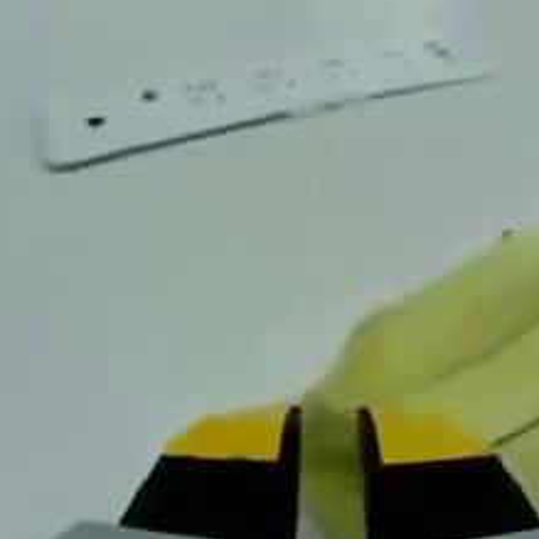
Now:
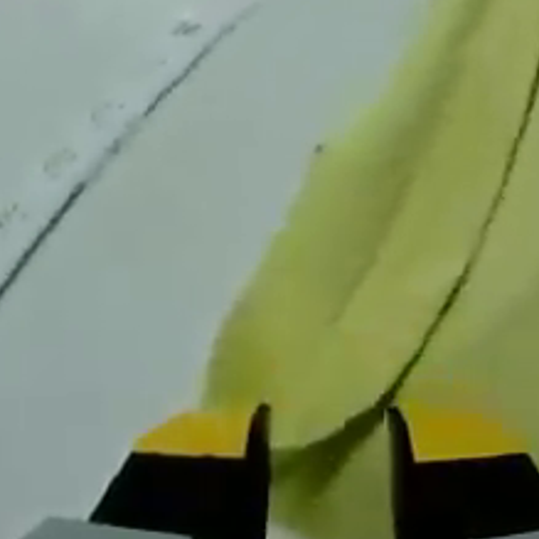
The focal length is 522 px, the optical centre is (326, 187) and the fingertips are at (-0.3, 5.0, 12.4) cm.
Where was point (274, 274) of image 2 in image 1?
[412, 309]
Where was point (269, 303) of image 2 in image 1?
[396, 331]
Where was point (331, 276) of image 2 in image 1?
[454, 341]
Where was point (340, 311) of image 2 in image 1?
[450, 374]
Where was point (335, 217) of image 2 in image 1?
[488, 294]
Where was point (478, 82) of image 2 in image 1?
out of view
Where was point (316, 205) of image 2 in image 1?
[480, 276]
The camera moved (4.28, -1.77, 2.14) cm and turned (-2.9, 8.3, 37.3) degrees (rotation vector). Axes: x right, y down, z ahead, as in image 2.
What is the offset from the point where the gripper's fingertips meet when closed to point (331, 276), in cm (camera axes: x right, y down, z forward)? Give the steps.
Match in image 1: (454, 341)
Lens distortion: too large to triangulate
Depth by eye ≈ 16.9 cm
Right of the camera = (x - centre x) · depth / focal length = (331 - 326) · 16.9 / 522 = 0.2 cm
Down from the camera = (y - centre y) · depth / focal length = (276 - 187) · 16.9 / 522 = 2.9 cm
From the fingertips = (right, down, depth) - fingertips = (0.2, 2.9, 16.9) - (-0.3, 5.0, 12.4) = (0.5, -2.1, 4.5) cm
Is that point where the fingertips would close? no
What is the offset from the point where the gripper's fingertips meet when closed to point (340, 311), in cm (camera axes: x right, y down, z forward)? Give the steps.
Match in image 1: (450, 374)
Lens distortion: too large to triangulate
Depth by eye ≈ 15.9 cm
Right of the camera = (x - centre x) · depth / focal length = (340 - 326) · 15.9 / 522 = 0.4 cm
Down from the camera = (y - centre y) · depth / focal length = (311 - 187) · 15.9 / 522 = 3.8 cm
From the fingertips = (right, down, depth) - fingertips = (0.4, 3.8, 15.9) - (-0.3, 5.0, 12.4) = (0.7, -1.2, 3.5) cm
Is that point where the fingertips would close? no
